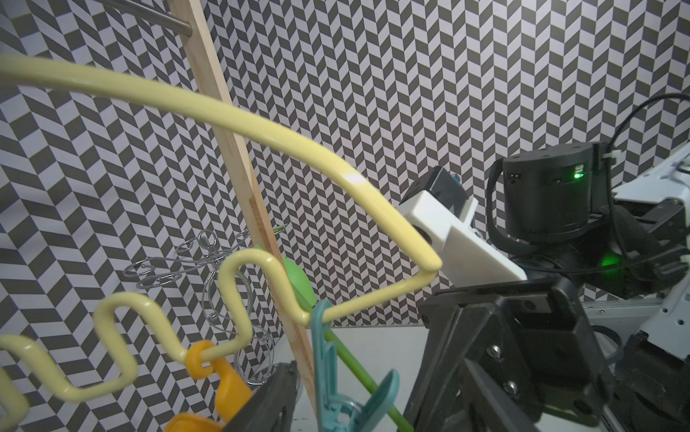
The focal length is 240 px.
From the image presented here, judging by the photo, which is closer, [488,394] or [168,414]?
[488,394]

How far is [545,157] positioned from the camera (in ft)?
0.58

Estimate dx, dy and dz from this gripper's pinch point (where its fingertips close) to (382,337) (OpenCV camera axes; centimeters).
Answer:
(4.3, 20.2, 52.1)

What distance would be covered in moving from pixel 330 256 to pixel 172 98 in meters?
0.63

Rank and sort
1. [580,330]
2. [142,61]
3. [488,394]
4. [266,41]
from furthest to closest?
[266,41], [142,61], [580,330], [488,394]

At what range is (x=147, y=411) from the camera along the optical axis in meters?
0.39

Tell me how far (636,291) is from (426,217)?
188 millimetres

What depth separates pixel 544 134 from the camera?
506 mm

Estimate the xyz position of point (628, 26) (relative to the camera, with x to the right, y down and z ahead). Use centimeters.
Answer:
(46.2, -34.3, 42.6)

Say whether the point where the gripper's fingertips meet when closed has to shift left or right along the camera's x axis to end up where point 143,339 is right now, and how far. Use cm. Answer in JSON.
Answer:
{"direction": "left", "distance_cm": 37.1}

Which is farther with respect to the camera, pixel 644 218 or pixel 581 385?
pixel 644 218

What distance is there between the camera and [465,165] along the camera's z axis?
21.84 inches

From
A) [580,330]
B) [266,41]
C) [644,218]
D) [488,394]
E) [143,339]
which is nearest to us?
[488,394]

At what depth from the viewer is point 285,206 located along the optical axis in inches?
25.68

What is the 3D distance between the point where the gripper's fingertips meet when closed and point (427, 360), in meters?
0.07

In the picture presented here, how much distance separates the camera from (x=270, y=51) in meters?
0.53

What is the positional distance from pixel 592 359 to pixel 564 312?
0.03 m

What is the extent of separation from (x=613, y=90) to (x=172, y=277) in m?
0.90

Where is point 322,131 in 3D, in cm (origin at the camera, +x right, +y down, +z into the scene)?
(-10.1, -22.3, 57.6)

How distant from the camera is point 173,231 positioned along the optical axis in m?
0.46

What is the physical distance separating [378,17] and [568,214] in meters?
0.52

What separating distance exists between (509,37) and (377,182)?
36.6 cm

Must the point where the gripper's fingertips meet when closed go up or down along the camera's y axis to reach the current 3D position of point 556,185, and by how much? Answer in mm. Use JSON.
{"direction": "up", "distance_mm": 82}

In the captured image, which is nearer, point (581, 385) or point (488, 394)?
point (488, 394)

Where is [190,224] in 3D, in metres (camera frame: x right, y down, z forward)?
(-0.354, -0.013, 0.488)

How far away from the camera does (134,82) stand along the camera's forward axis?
2.37 inches

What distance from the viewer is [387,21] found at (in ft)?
1.61
